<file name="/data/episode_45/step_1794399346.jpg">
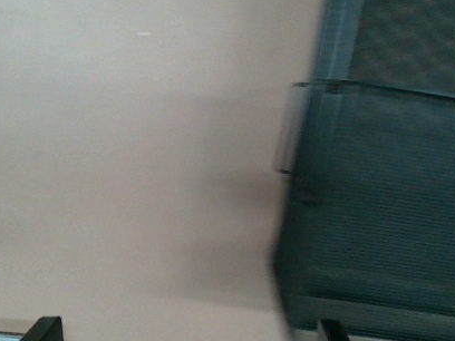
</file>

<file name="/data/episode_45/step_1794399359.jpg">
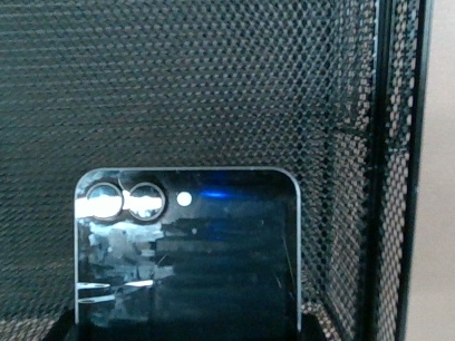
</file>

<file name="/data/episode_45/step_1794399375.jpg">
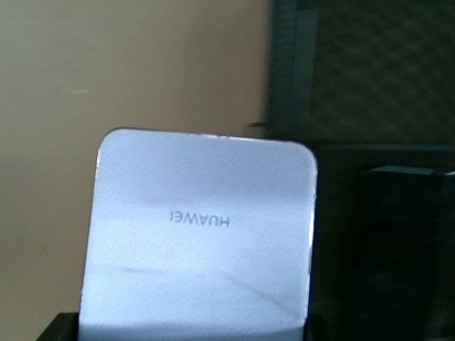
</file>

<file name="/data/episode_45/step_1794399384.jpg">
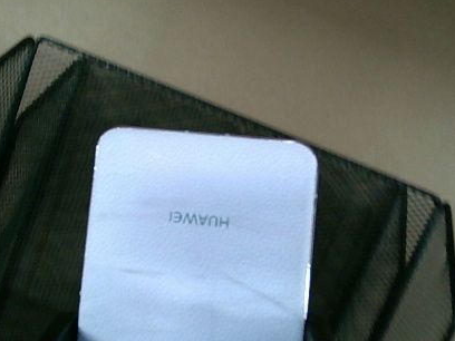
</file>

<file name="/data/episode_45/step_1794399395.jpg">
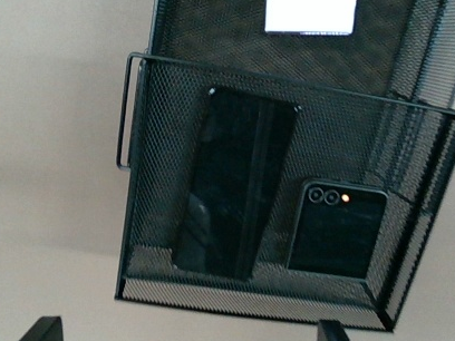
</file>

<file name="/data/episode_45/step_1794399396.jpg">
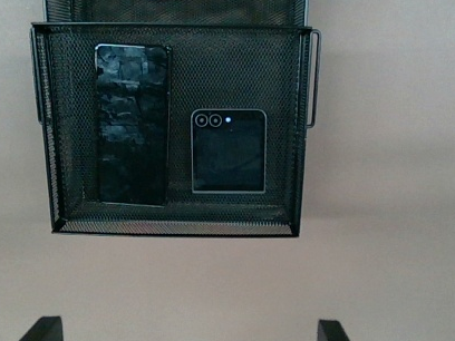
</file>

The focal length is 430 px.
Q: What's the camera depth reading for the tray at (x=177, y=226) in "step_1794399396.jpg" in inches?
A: Approximately 17.2 inches.
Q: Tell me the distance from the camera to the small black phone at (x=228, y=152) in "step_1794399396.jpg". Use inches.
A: Roughly 16.6 inches.
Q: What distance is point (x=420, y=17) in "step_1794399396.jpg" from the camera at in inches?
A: It's roughly 20.6 inches from the lens.
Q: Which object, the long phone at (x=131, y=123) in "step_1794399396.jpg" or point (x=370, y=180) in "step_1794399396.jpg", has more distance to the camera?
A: Point (x=370, y=180) in "step_1794399396.jpg" is more distant.
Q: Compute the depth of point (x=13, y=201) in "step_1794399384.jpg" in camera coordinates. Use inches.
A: Roughly 11.4 inches from the viewpoint.
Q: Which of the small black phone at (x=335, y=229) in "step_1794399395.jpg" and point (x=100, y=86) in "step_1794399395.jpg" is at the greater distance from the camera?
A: I'd go with point (x=100, y=86) in "step_1794399395.jpg".
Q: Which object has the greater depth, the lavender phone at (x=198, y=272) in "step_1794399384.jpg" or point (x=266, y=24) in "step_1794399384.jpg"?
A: Looks like point (x=266, y=24) in "step_1794399384.jpg".
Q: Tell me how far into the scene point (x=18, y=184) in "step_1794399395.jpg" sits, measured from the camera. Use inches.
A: About 18.8 inches.
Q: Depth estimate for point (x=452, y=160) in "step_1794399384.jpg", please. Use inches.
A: Roughly 12.1 inches.
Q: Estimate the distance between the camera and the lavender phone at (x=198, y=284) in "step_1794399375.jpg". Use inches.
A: Maybe 5.6 inches.
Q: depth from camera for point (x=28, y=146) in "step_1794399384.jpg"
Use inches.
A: 11.0 inches or so.
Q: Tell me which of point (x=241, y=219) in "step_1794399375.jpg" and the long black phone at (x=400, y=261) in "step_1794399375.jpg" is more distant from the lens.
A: The farther one is the long black phone at (x=400, y=261) in "step_1794399375.jpg".
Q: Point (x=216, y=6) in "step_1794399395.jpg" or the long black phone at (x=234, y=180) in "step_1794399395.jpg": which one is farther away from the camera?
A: That's point (x=216, y=6) in "step_1794399395.jpg".
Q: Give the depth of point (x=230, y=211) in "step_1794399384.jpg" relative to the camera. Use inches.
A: It's about 5.6 inches away.
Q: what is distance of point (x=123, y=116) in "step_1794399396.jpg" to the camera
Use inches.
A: Point (x=123, y=116) in "step_1794399396.jpg" sits about 16.2 inches away.
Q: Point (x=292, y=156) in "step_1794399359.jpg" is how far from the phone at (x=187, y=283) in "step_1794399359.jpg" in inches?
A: 6.9 inches or so.
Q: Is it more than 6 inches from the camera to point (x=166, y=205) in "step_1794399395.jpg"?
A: yes
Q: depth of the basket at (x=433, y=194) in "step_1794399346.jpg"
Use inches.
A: Roughly 17.2 inches.
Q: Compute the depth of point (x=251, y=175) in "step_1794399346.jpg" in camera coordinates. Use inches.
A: Somewhere near 17.7 inches.
